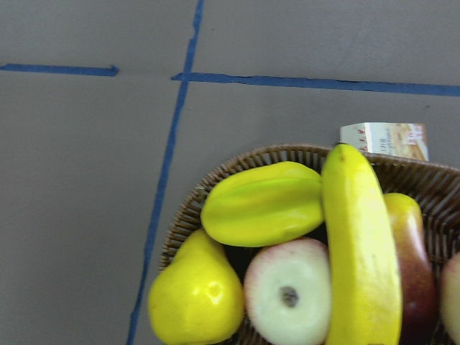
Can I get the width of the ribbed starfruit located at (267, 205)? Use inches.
2.5 in

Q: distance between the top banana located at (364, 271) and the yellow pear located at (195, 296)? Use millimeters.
114 mm

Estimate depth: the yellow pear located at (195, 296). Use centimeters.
23.4 cm

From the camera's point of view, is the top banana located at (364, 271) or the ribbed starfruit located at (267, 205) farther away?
the ribbed starfruit

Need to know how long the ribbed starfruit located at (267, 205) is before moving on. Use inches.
3.9 in

